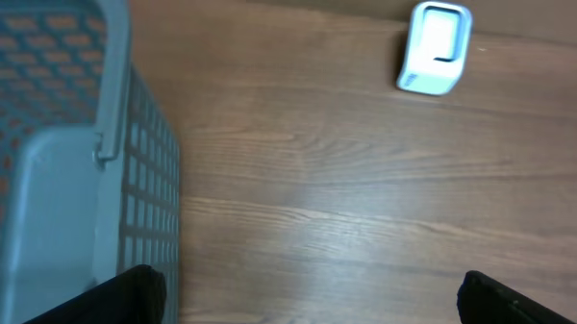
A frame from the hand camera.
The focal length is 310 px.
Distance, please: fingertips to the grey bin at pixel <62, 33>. 354 millimetres
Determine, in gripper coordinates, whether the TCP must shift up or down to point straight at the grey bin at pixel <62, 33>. up
